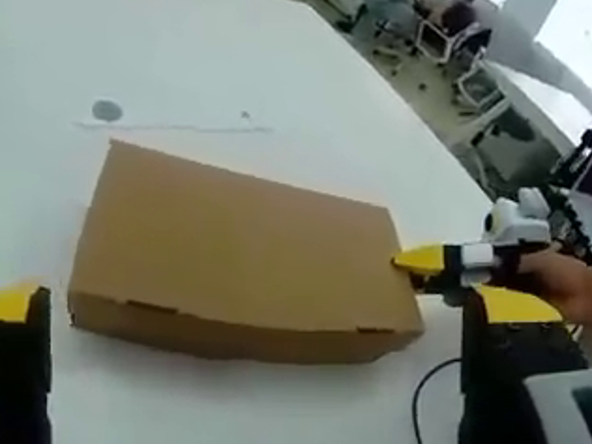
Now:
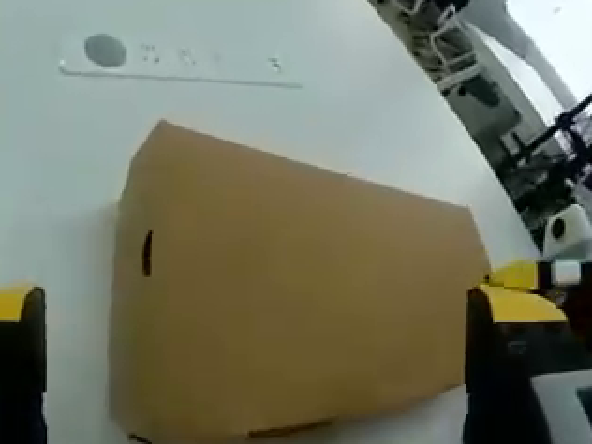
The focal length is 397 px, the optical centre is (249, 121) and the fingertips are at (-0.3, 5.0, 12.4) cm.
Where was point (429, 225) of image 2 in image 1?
[345, 220]
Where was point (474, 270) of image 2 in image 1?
[387, 254]
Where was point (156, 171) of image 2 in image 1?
[110, 184]
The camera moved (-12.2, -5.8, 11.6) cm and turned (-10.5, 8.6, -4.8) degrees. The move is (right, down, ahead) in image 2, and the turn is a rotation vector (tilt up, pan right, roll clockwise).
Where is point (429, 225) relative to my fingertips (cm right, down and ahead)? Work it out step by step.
In image 1: (345, 220)
Lens distortion: too large to triangulate
Depth ≈ 27.3 cm
Right of the camera ≈ 13.8 cm
Down from the camera ≈ 8.0 cm
Offset = (right, down, depth) - fingertips = (13.8, 8.0, 27.3) - (-0.3, 5.0, 12.4) = (14.1, 3.0, 14.9) cm
If I closed now, would that point be between the fingertips? no
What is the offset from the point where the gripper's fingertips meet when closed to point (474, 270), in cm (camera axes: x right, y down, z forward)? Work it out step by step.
In image 1: (387, 254)
Lens distortion: too large to triangulate
Depth ≈ 26.8 cm
Right of the camera ≈ 18.3 cm
Down from the camera ≈ 12.2 cm
Offset = (right, down, depth) - fingertips = (18.3, 12.2, 26.8) - (-0.3, 5.0, 12.4) = (18.6, 7.2, 14.4) cm
If I closed now, would that point be between the fingertips? no
